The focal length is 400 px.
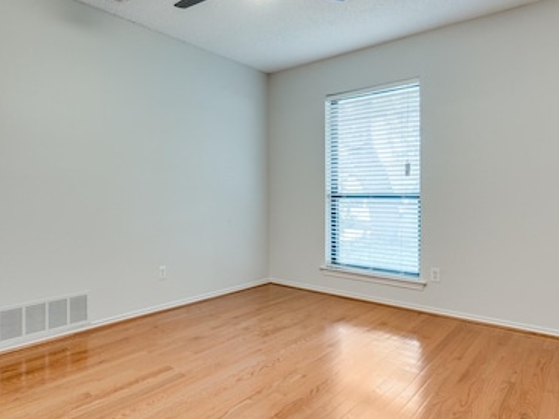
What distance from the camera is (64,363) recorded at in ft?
7.82

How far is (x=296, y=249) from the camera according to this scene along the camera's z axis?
479 centimetres

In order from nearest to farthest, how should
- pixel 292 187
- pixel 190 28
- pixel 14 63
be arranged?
pixel 14 63 → pixel 190 28 → pixel 292 187

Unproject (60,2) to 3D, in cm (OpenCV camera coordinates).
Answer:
(-165, -156, 273)

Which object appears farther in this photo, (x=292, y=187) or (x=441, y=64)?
(x=292, y=187)

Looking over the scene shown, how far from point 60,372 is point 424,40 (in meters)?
3.99

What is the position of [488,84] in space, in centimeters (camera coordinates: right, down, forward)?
(167, -104, 364)

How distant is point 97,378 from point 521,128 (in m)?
3.59

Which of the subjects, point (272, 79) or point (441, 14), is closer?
point (441, 14)

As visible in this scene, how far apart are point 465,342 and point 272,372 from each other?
5.09ft

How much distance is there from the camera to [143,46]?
3.38 meters

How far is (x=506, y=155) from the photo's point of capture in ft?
11.8

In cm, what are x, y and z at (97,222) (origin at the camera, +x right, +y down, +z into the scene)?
(-149, 11, 306)

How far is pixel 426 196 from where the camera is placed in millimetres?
3938

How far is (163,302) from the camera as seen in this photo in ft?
12.0

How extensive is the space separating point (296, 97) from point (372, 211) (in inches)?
61.8

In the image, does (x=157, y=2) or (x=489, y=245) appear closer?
(x=157, y=2)

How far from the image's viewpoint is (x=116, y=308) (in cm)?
321

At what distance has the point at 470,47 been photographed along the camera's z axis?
3.70 meters

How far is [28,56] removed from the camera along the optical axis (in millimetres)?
2553

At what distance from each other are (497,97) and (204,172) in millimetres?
2625

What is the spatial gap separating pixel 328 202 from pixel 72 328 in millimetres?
2869

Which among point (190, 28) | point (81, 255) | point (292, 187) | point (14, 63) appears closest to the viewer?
point (14, 63)
